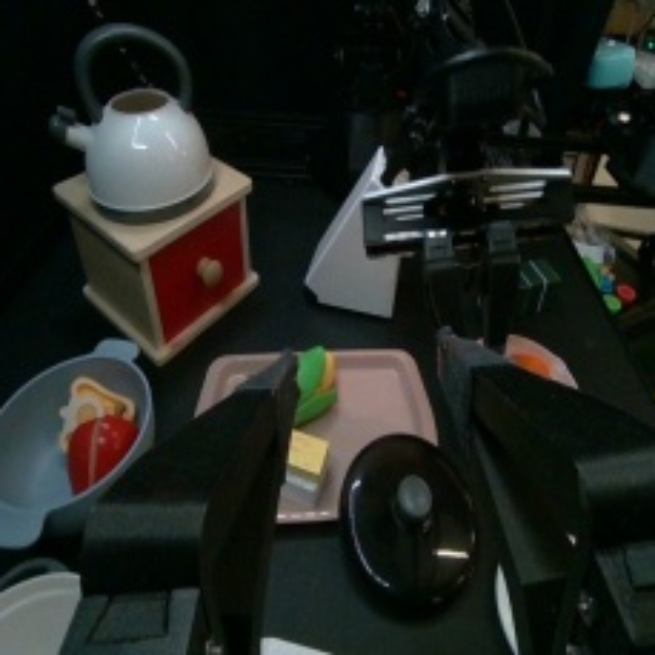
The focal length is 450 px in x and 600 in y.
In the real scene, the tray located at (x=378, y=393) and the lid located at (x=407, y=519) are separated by 0.13 metres, point to point.
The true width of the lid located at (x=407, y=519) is 0.10 metres.
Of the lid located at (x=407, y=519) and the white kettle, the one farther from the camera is the white kettle.
